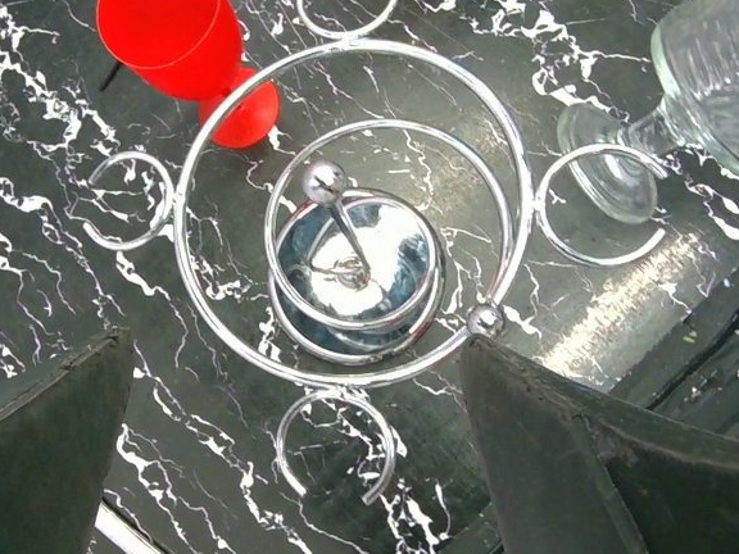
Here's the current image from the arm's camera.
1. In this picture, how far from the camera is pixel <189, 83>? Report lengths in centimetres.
35.4cm
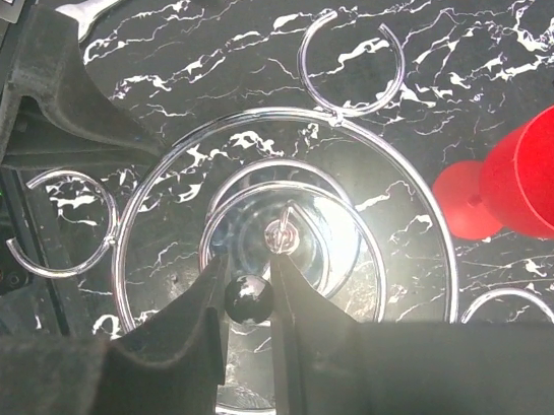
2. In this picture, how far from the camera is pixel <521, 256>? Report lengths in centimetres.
41.9cm
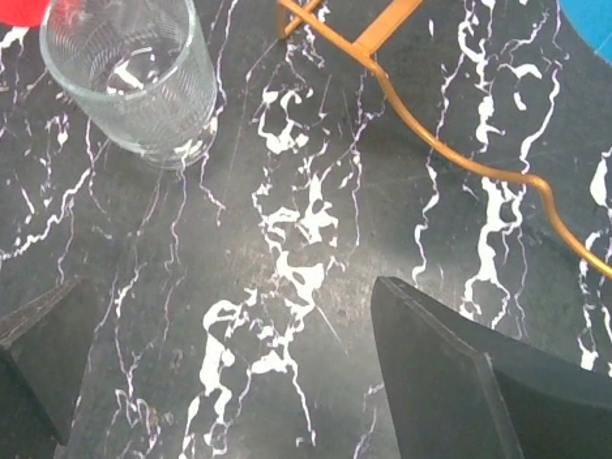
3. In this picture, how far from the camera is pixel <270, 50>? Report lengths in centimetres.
35.0cm
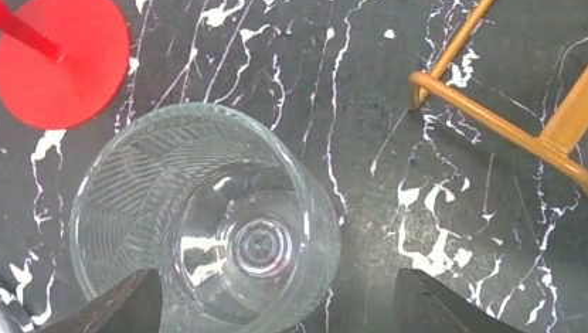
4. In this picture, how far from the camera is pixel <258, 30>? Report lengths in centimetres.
29.3cm
